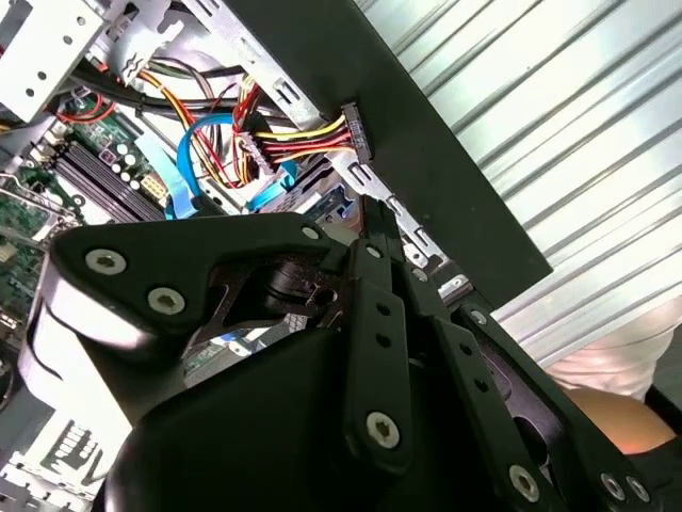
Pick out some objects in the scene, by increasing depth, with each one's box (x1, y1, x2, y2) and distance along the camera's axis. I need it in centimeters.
- multicolored wire bundle: [254, 115, 355, 164], 17.2 cm
- black cable: [71, 61, 292, 126], 24.3 cm
- multicolored wire bundle: [139, 71, 231, 185], 27.8 cm
- black cable: [149, 57, 245, 79], 32.0 cm
- green motherboard: [71, 100, 167, 204], 33.4 cm
- black RAM module: [51, 141, 165, 223], 34.0 cm

